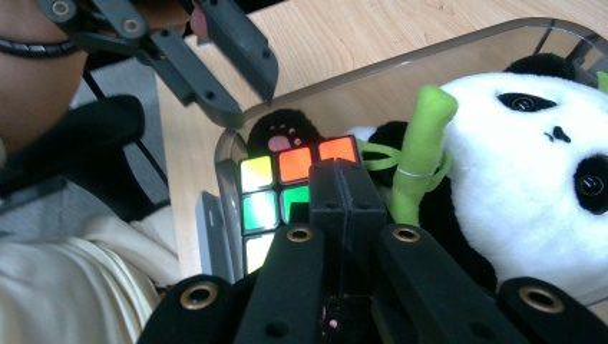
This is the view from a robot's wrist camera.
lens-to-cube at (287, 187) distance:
13 cm.
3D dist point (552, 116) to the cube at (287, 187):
14 cm.
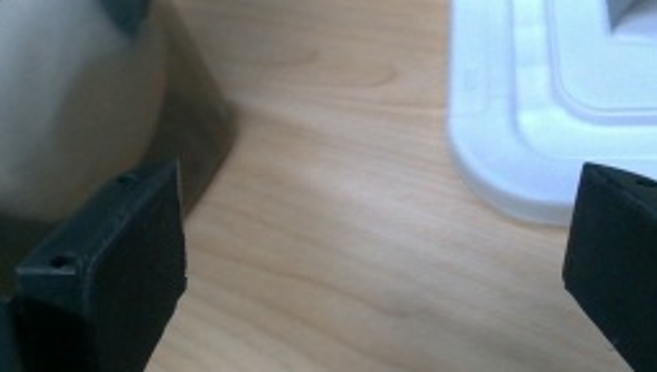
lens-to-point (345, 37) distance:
26 cm.
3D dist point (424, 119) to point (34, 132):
14 cm.
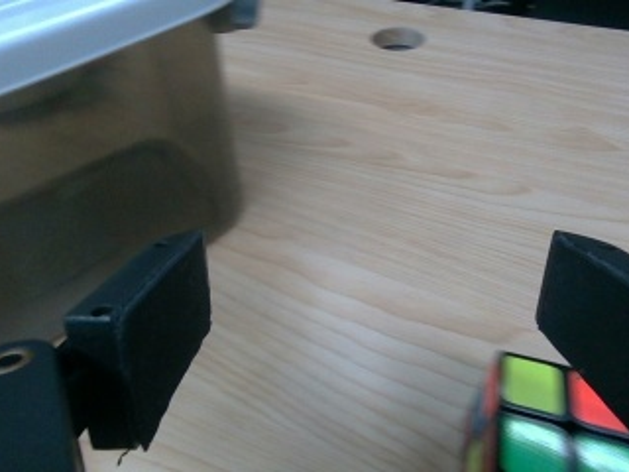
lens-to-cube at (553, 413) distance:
11 cm.
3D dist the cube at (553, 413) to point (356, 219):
15 cm.
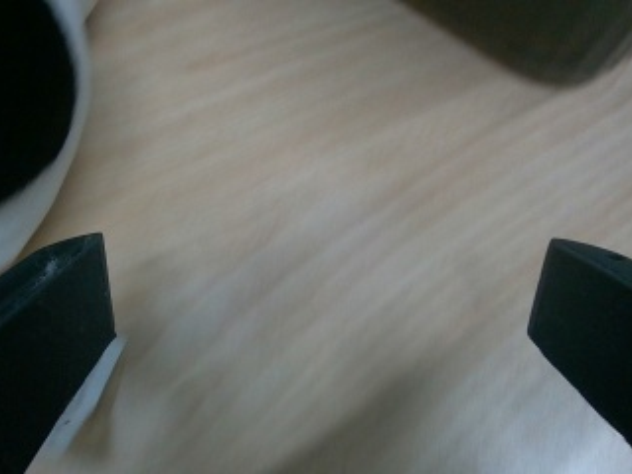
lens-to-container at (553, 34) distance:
20 cm.
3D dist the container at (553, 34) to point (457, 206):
11 cm.
